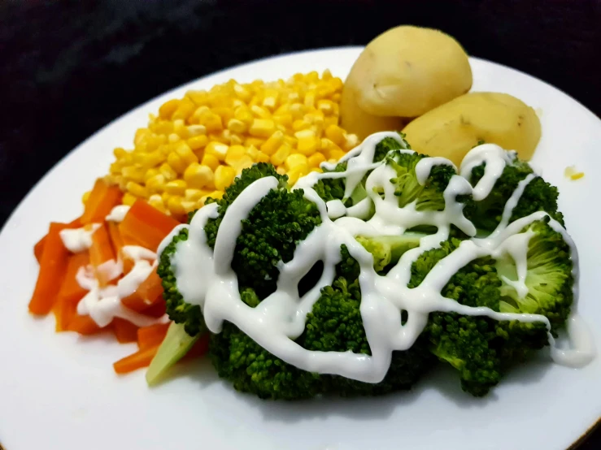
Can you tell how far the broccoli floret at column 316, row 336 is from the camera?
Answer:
approximately 24.2 cm
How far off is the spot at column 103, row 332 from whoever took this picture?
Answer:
approximately 29.7 cm
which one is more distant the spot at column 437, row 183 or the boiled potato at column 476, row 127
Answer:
the boiled potato at column 476, row 127
